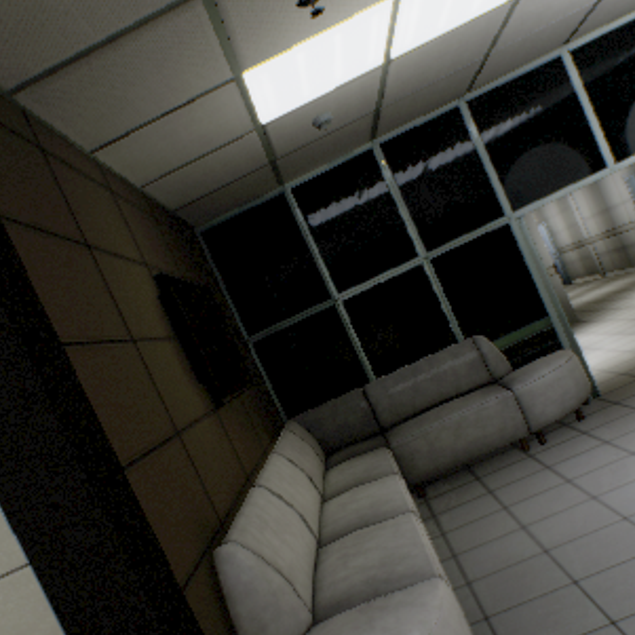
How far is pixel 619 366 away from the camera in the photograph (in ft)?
25.8

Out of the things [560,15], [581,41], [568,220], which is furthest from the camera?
[568,220]

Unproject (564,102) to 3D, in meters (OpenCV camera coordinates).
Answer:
(2.40, -2.05, 7.04)

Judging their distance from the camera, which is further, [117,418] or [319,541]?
[319,541]

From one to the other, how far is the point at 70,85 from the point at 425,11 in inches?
91.5

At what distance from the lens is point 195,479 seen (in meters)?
3.15

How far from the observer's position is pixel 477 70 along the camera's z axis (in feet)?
21.1

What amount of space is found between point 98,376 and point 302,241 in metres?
4.66

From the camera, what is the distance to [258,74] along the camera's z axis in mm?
4194

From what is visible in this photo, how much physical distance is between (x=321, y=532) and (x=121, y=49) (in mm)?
2866

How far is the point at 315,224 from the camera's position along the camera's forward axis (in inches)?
279

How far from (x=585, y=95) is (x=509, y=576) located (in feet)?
16.6

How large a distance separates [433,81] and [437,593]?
15.2ft

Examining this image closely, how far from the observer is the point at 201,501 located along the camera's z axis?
3.09 meters

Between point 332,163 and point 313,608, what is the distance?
500cm

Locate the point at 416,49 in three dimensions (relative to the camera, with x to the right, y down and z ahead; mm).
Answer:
(688, -1848, 5087)

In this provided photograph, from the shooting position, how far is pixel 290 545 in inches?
129

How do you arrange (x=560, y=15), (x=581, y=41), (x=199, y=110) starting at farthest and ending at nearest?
(x=581, y=41) > (x=560, y=15) > (x=199, y=110)

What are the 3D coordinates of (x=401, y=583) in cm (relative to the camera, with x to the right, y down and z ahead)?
(37, 118, 286)

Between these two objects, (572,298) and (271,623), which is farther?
(572,298)

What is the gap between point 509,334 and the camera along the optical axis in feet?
22.9

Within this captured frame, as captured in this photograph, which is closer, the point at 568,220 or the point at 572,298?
the point at 572,298

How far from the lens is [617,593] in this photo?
318 centimetres
